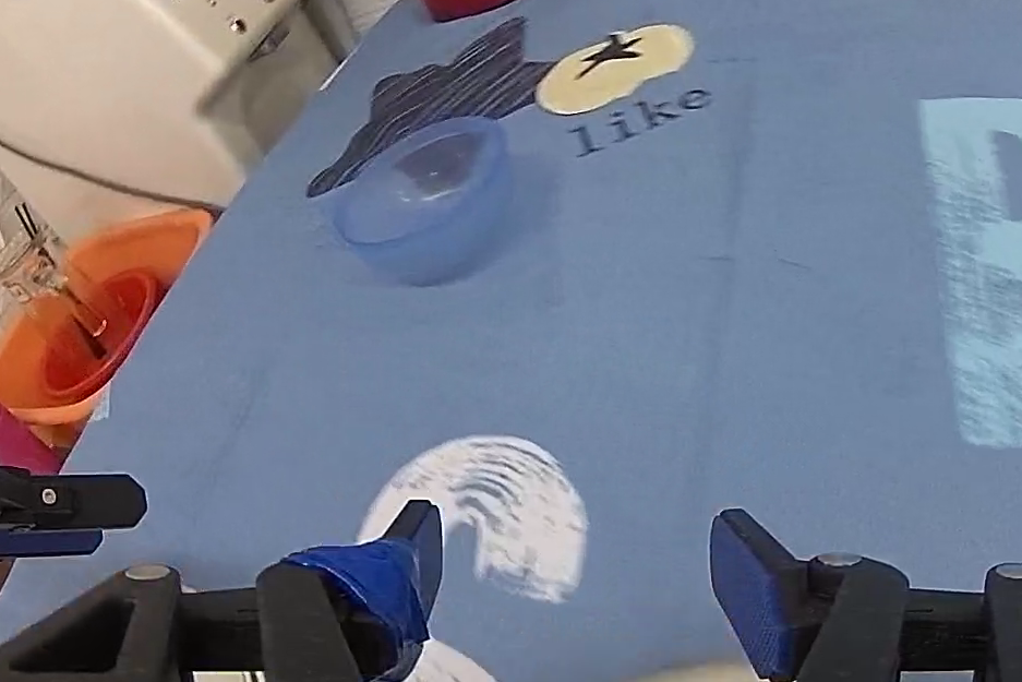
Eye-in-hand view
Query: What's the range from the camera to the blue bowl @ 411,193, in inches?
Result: 18 in
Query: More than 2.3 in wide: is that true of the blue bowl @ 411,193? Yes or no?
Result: Yes
